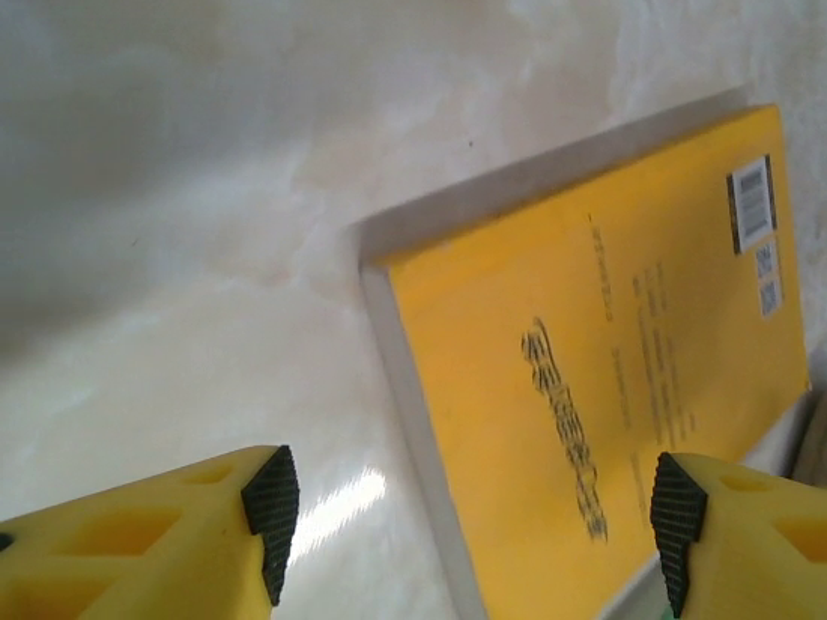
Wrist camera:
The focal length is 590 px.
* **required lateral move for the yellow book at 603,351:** right
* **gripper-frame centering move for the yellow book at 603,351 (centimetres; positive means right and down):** [4.1, 3.7]
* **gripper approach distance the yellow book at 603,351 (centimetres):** 9.0
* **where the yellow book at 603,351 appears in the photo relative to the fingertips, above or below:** above
